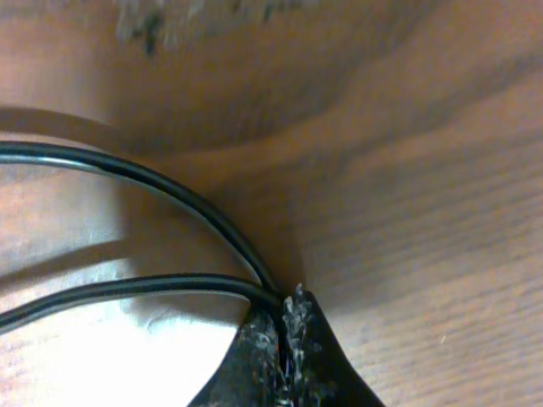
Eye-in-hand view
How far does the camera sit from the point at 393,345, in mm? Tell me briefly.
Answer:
105 millimetres, roughly.
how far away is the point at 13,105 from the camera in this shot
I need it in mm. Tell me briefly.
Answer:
Estimated at 75 millimetres.
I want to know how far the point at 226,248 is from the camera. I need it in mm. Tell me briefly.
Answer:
It's about 90 millimetres away.
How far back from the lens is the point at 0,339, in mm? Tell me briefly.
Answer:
Looks like 92 millimetres.
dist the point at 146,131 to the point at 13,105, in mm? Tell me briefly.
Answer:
Somewhere around 27 millimetres.
